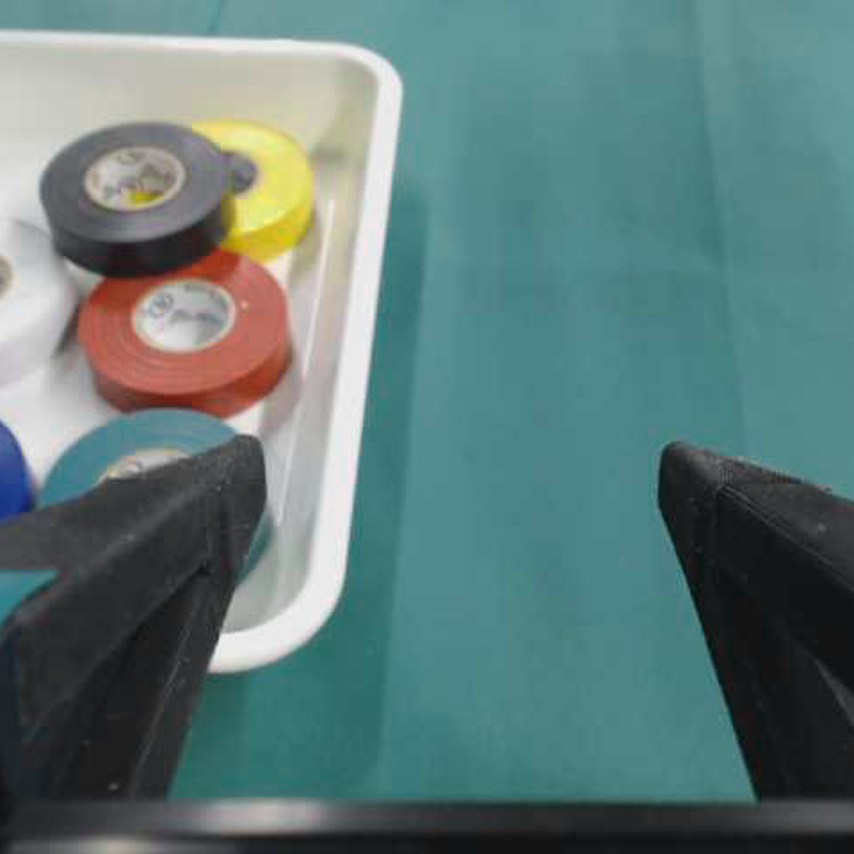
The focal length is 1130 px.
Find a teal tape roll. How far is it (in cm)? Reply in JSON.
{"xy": [146, 440], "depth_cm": 37.6}
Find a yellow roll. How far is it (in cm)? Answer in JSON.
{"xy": [273, 178], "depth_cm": 45.8}
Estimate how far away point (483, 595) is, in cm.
36.4
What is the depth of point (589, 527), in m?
0.38
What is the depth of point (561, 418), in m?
0.41
